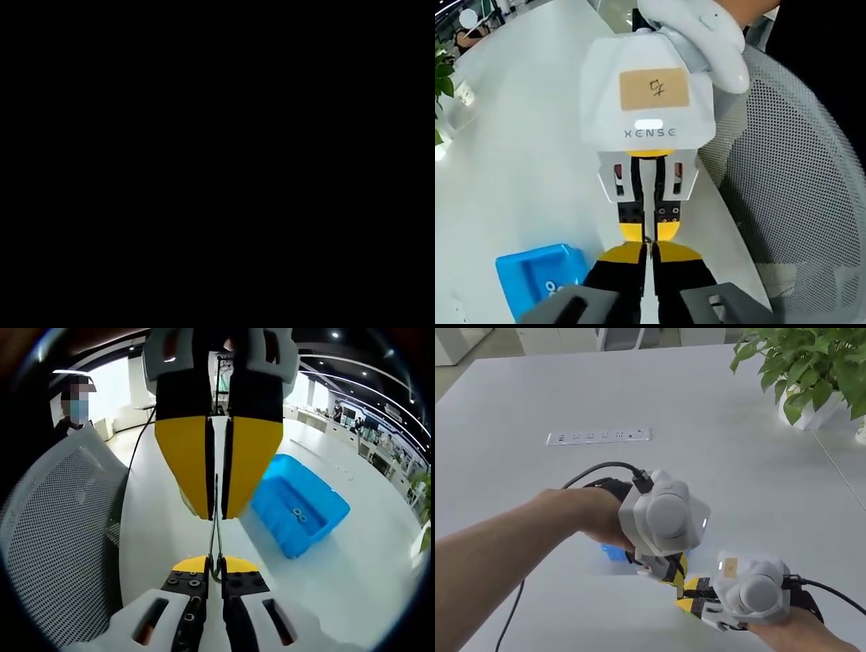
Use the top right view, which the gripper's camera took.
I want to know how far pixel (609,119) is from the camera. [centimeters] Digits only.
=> 6.5
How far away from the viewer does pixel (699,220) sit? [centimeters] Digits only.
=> 22.5
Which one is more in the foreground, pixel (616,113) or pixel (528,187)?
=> pixel (616,113)
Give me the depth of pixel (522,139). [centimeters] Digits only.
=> 27.9
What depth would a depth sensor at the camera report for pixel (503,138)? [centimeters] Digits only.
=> 28.0
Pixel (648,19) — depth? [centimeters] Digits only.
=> 6.1
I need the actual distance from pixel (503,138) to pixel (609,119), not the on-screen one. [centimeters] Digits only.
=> 35.6
